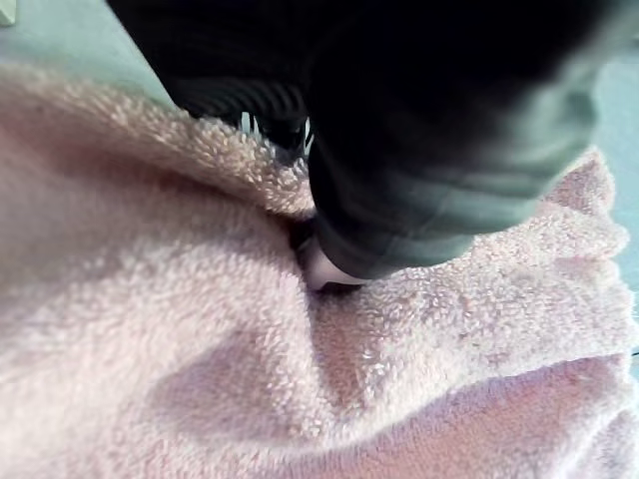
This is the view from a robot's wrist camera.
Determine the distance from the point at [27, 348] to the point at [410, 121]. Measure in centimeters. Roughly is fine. ~12 cm
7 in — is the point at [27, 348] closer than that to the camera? yes
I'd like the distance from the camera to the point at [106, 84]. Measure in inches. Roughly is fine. ~5 in
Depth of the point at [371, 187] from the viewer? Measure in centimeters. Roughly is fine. ~7 cm
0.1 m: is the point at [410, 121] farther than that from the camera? no
